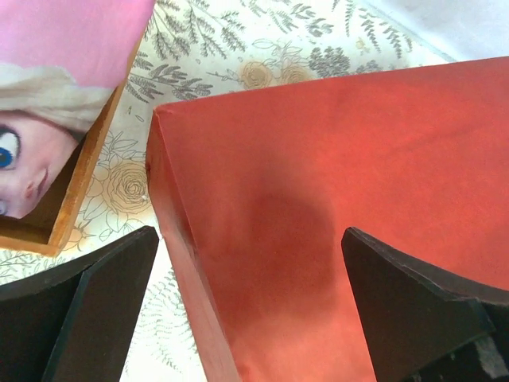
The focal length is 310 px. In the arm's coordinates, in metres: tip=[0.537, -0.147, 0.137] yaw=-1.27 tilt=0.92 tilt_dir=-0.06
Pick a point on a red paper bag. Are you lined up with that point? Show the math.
Red paper bag: at (262, 175)
Going straight down, the gripper lands at: (248, 233)
Offset right in the image ≈ 0.004 m
Offset up in the image ≈ 0.028 m
Image right, in the arm's axes = (cos(yaw), sin(yaw)) = (cos(-1.27), sin(-1.27)) = (0.296, -0.955)
Image up, in the arm's axes = (-sin(yaw), cos(yaw)) = (0.955, 0.296)
Move = offset right · image right + offset up · image up = 0.004 · (0.296, -0.955) + 0.028 · (0.955, 0.296) = (0.028, 0.004) m
Target = tip + move = (0.537, -0.147) + (0.028, 0.004) = (0.565, -0.143) m
Distance to move = √(0.028² + 0.004²) = 0.028 m
Lined up (within 0.02 m)? 0.028 ≥ 0.02, so no
